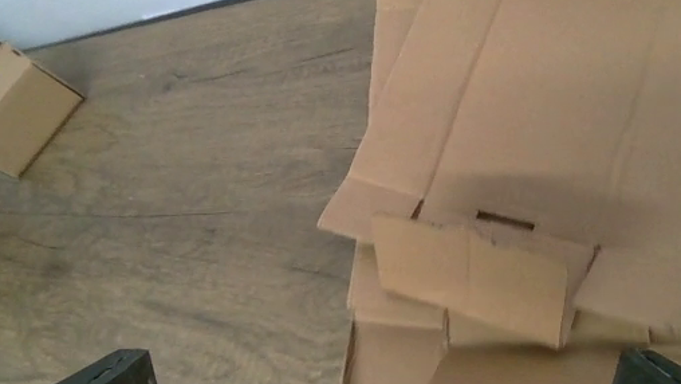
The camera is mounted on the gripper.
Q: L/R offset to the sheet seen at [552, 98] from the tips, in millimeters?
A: The TCP must translate sideways to align with the sheet seen at [552, 98], by 92 millimeters to the right.
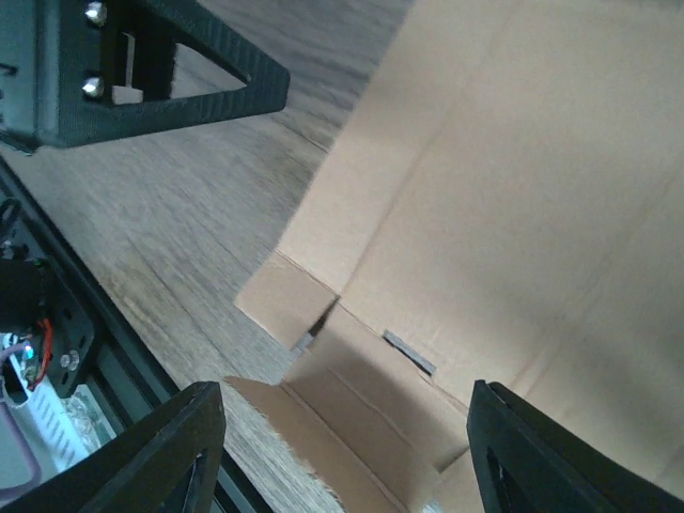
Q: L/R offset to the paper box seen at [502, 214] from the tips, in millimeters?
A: The TCP must translate sideways to align with the paper box seen at [502, 214], by 69 millimeters to the right.
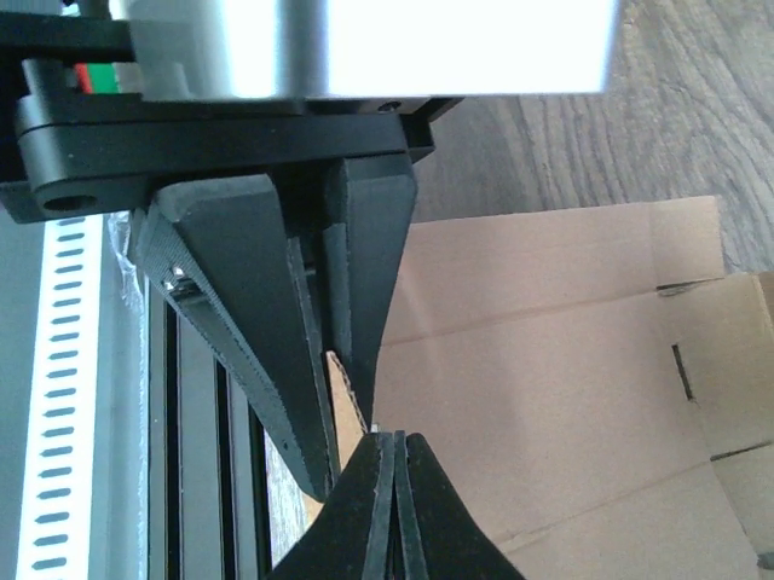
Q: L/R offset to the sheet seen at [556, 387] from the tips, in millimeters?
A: The TCP must translate sideways to align with the sheet seen at [556, 387], by 90 millimeters to the right.
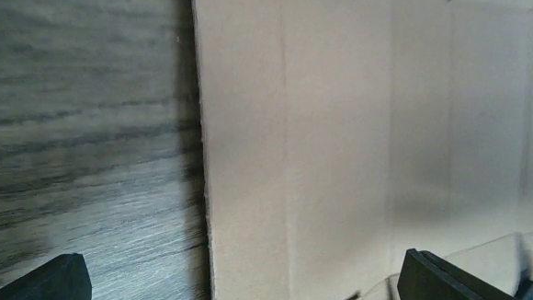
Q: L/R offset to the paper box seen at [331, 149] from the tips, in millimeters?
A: The TCP must translate sideways to align with the paper box seen at [331, 149], by 46 millimeters to the right.
